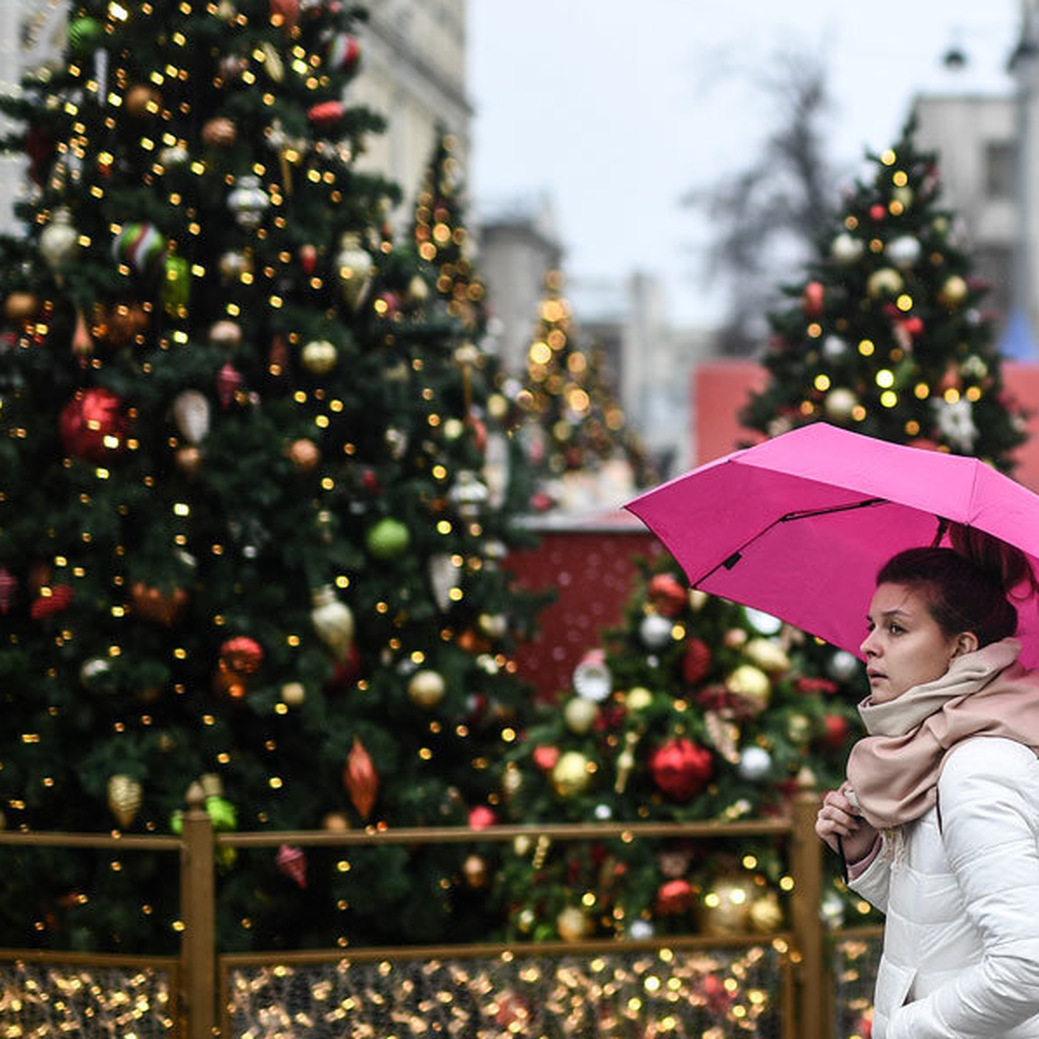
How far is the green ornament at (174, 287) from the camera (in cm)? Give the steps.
Opposite edges: (178, 256), (174, 317)
Real span ≈ 22.7 cm
Apparent span = √((178 - 174)² + (317 - 256)²) = 61 px
Focal length ≈ 1630 px
Distance from the camera = focal length × real span / apparent span = 1630 × 22.7 / 61 = 606.6 cm
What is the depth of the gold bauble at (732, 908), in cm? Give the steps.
Opposite edges: (728, 875), (728, 935)
Real span ≈ 20.8 cm
Apparent span = 935 - 875 = 60 px
Distance from the camera = focal length × real span / apparent span = 1630 × 20.8 / 60 = 565.1 cm
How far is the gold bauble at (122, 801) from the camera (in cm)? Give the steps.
Opposite edges: (125, 774), (125, 828)
Real span ≈ 18.9 cm
Apparent span = 828 - 774 = 54 px
Distance from the camera = focal length × real span / apparent span = 1630 × 18.9 / 54 = 570.5 cm
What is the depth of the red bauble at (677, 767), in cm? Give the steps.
Opposite edges: (648, 766), (714, 766)
Real span ≈ 23.1 cm
Apparent span = 714 - 648 = 66 px
Distance from the camera = focal length × real span / apparent span = 1630 × 23.1 / 66 = 570.5 cm
